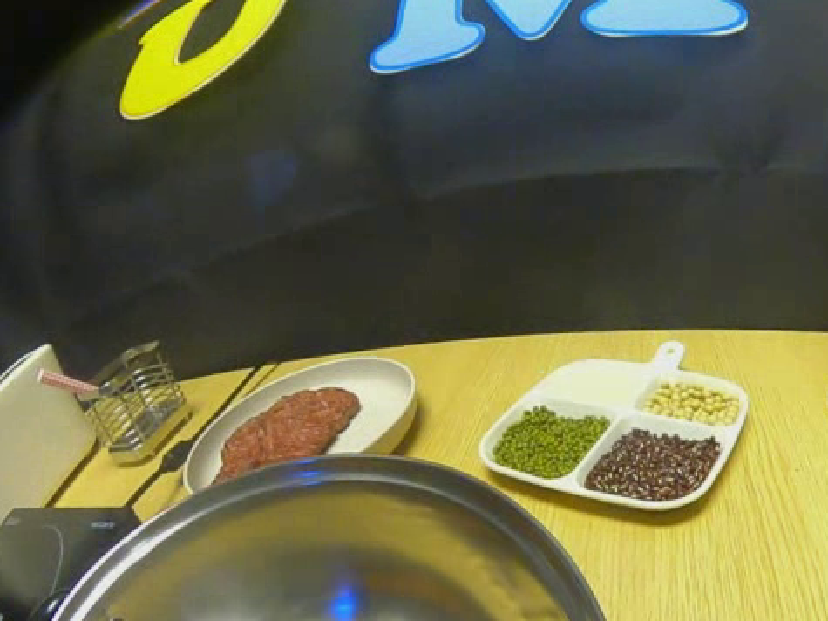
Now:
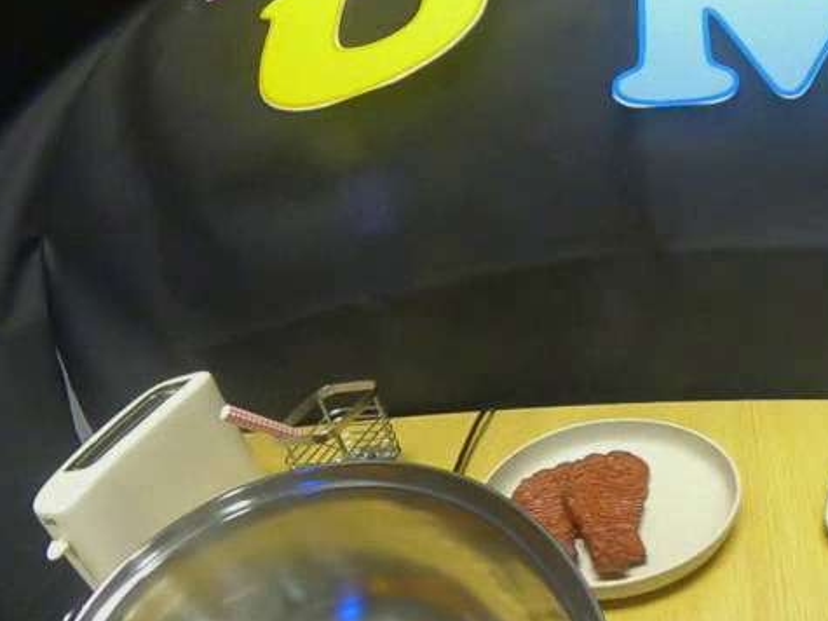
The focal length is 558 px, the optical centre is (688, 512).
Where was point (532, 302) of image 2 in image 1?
[305, 260]
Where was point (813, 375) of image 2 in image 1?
[567, 311]
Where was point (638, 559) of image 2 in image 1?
hidden
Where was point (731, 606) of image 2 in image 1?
hidden
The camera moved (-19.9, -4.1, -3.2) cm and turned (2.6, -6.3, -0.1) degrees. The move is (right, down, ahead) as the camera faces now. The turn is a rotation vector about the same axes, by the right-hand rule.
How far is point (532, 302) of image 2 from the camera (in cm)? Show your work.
In image 1: (305, 260)
Lens distortion: too large to triangulate
Depth ≈ 53.2 cm
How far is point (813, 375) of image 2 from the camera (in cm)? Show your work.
In image 1: (567, 311)
Lens distortion: too large to triangulate
Depth ≈ 58.2 cm
